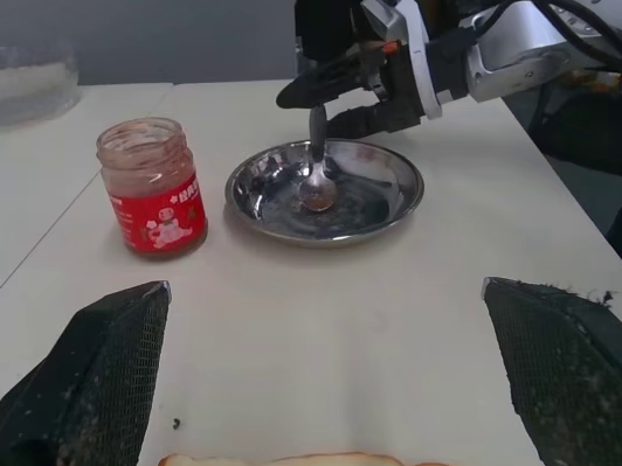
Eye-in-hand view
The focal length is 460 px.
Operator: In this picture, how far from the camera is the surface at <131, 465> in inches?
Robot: Maybe 2.9 inches.
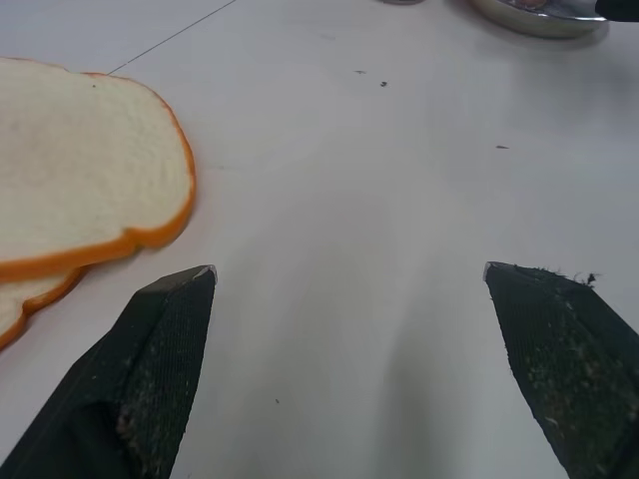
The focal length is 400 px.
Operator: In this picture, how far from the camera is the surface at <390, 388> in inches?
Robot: Maybe 5.5 inches.
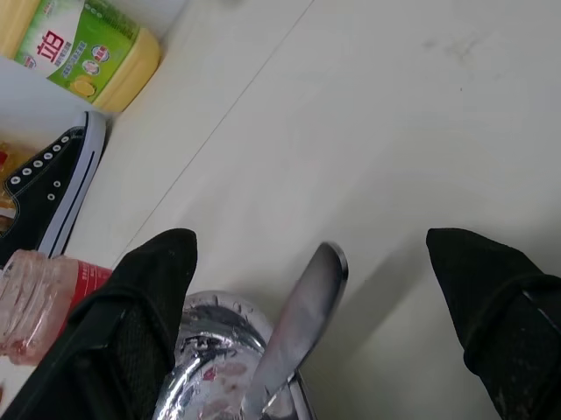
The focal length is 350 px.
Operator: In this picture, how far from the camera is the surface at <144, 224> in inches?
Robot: Maybe 11.7 inches.
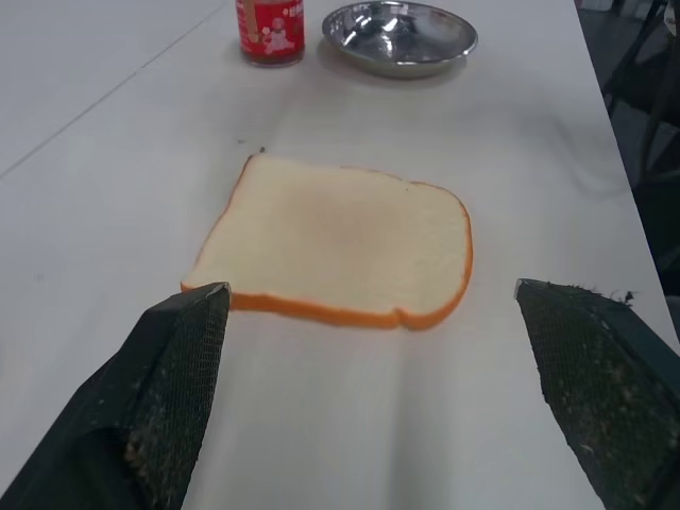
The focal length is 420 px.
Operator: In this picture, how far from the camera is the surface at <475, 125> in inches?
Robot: Maybe 12.4 inches.
